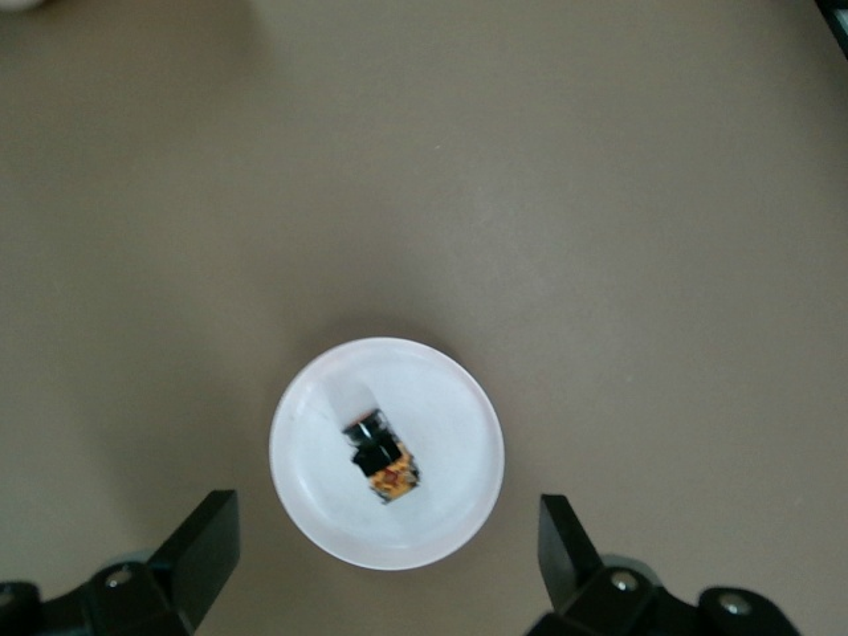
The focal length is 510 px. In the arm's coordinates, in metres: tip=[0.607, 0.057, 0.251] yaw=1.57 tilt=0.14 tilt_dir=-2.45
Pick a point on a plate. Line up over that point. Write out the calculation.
Plate: pixel (451, 398)
Going straight down, the gripper lands at: (438, 392)
Gap right in the picture ≈ 0.010 m
Gap up in the picture ≈ -0.004 m
Picture right, in the arm's axes = (cos(yaw), sin(yaw)) = (cos(1.57), sin(1.57)) = (0.001, 1.000)
Picture up, in the arm's axes = (-sin(yaw), cos(yaw)) = (-1.000, 0.001)
Move = gap right × picture right + gap up × picture up = 0.010 × (0.001, 1.000) + (-0.004) × (-1.000, 0.001) = (0.004, 0.010) m
Goal = tip + move = (0.607, 0.057) + (0.004, 0.010) = (0.611, 0.067) m
Length of the move = √(0.004² + 0.010²) = 0.011 m
Lined up before moving (within 0.02 m)? 0.011 < 0.02, so yes
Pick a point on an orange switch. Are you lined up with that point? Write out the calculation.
Orange switch: pixel (382, 455)
Going straight down, the gripper lands at: (438, 392)
Gap right in the picture ≈ -0.042 m
Gap up in the picture ≈ -0.044 m
Picture right, in the arm's axes = (cos(yaw), sin(yaw)) = (cos(1.57), sin(1.57)) = (0.001, 1.000)
Picture up, in the arm's axes = (-sin(yaw), cos(yaw)) = (-1.000, 0.001)
Move = gap right × picture right + gap up × picture up = -0.042 × (0.001, 1.000) + (-0.044) × (-1.000, 0.001) = (0.044, -0.042) m
Goal = tip + move = (0.607, 0.057) + (0.044, -0.042) = (0.651, 0.015) m
Length of the move = √(0.044² + (-0.042)²) = 0.061 m
Lined up (within 0.02 m)? 0.061 ≥ 0.02, so no
